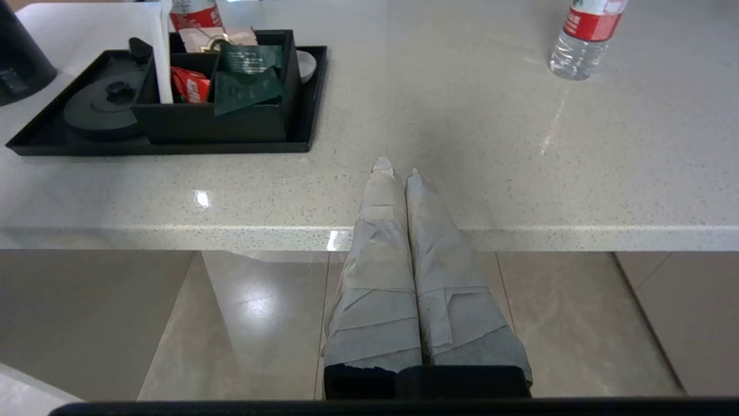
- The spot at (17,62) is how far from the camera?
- Roughly 45.9 centimetres
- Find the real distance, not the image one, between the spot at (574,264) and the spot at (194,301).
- Roughly 126.5 centimetres
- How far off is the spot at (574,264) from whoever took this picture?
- Roughly 123.4 centimetres
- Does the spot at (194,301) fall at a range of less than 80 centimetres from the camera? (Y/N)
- N
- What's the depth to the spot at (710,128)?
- Roughly 41.0 centimetres
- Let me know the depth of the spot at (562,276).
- Roughly 120.4 centimetres
